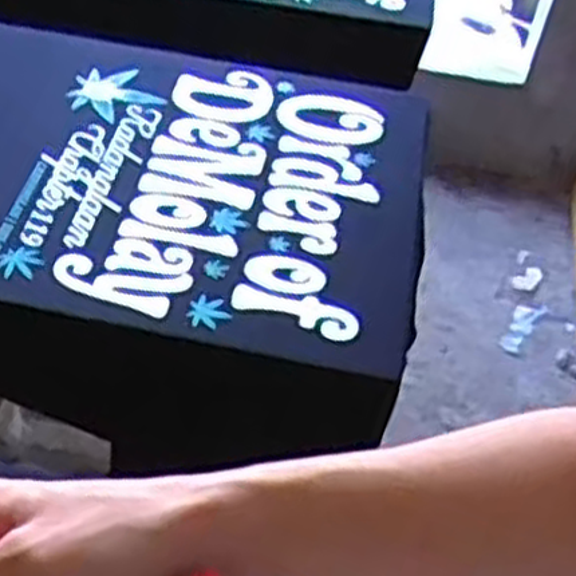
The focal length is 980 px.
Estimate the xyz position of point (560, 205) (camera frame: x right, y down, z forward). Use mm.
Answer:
(644, -197, 2414)

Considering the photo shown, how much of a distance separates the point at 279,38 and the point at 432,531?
3.154 ft

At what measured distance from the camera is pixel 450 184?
2.428 m

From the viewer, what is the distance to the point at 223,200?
2.902ft

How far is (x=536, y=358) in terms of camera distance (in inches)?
82.78

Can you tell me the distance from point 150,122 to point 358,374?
1.152 ft

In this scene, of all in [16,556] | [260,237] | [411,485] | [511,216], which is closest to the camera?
[16,556]

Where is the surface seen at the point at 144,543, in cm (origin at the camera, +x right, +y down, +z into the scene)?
(-5.5, 9.6, 37.0)

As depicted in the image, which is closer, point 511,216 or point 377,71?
point 377,71

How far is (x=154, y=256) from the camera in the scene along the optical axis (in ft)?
2.680

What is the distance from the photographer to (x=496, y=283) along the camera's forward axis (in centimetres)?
225.4

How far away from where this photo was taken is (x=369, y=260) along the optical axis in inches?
33.54

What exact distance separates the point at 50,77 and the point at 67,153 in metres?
0.119

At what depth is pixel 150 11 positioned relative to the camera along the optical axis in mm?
1225

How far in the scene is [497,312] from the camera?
2.191 m

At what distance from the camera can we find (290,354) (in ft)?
2.518

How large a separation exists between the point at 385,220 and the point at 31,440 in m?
0.691

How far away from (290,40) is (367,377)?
2.143ft

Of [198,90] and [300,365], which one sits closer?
[300,365]

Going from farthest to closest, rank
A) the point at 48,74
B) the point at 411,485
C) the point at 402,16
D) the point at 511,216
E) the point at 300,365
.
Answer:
1. the point at 511,216
2. the point at 402,16
3. the point at 48,74
4. the point at 300,365
5. the point at 411,485

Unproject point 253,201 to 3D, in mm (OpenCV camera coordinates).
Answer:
(-31, -78, 881)

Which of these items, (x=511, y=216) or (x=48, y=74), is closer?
(x=48, y=74)

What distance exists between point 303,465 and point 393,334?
15.48 inches
